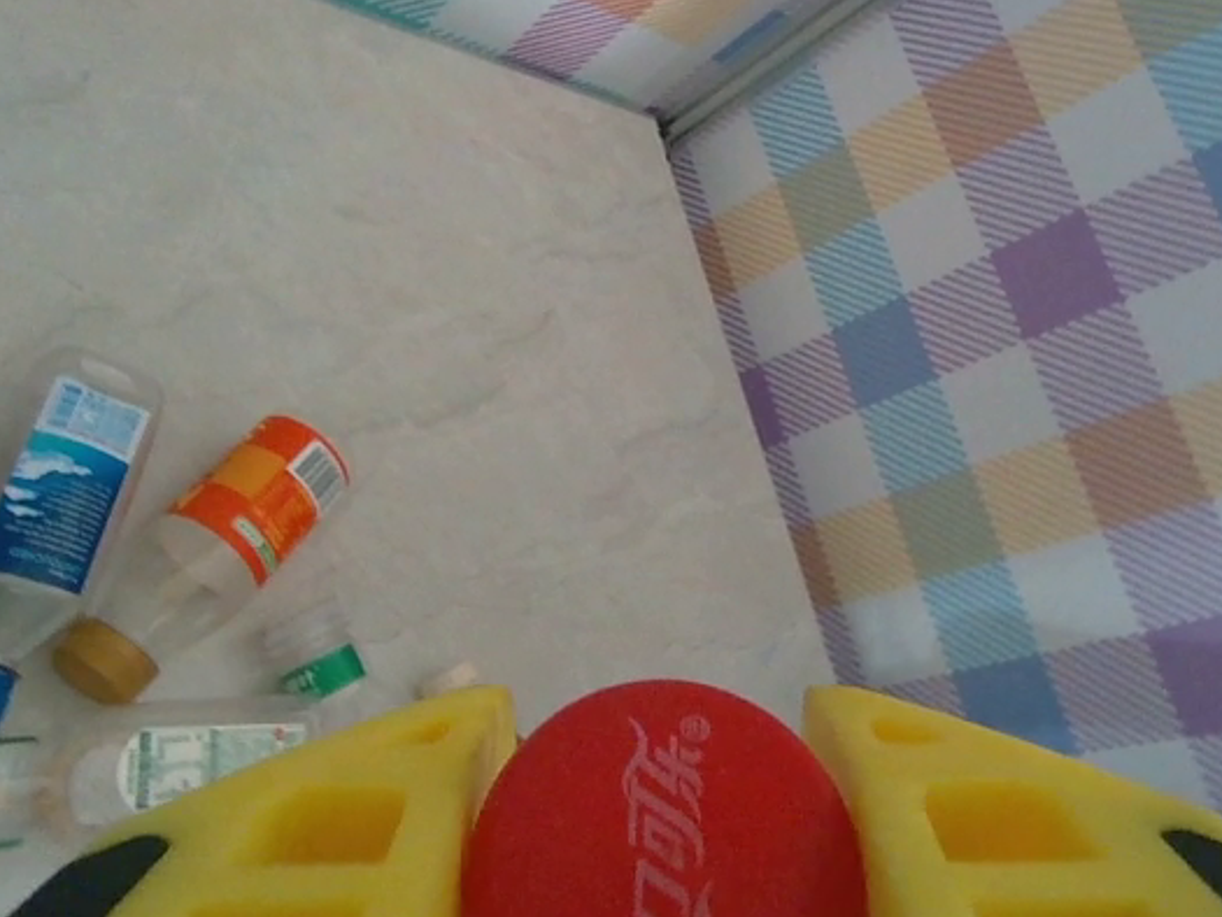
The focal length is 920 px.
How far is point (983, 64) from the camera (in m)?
0.84
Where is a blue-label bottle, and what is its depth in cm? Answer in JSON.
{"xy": [57, 492], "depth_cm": 37.8}
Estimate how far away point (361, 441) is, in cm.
56.3
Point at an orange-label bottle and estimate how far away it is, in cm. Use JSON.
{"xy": [236, 527], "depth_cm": 42.6}
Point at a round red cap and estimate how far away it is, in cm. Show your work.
Pixel: (664, 832)
Opposite edges: (482, 812), (846, 812)
Size in pixels = 846 - 482 = 364 px
True size ~ 2.6 cm
Distance from the camera = focal length * true size / size in pixels = 920 * 2.6 / 364 = 6.6 cm
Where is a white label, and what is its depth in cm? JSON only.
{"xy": [154, 773], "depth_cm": 36.4}
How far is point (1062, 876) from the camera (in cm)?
5.7
